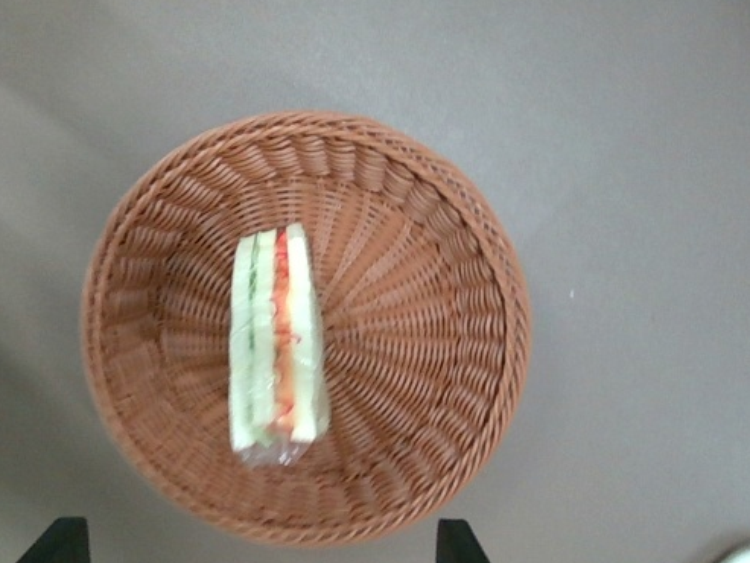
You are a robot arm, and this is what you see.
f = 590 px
| jaw alignment to the basket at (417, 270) (cm; use signs: + is right and up) | [+9, +6] |
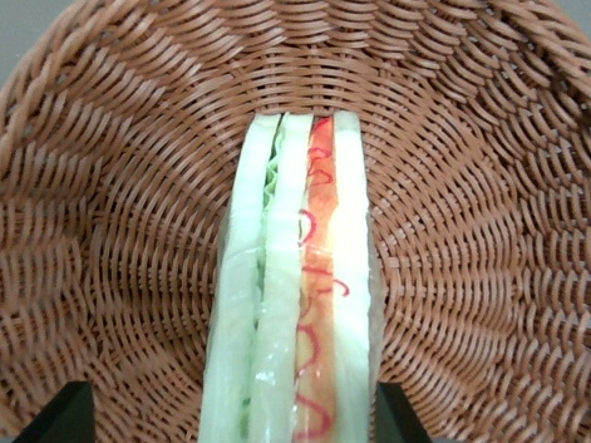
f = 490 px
| jaw alignment to the basket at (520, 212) (cm; positive means right and up) | [+13, +5] |
